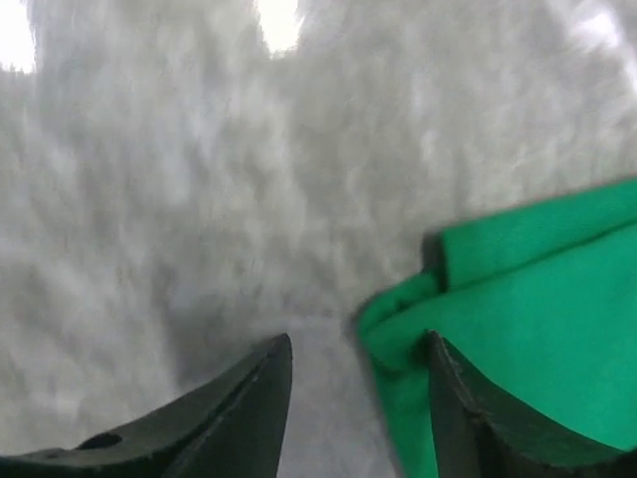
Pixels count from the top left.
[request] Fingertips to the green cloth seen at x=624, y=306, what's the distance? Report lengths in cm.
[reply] Estimated at 8 centimeters.
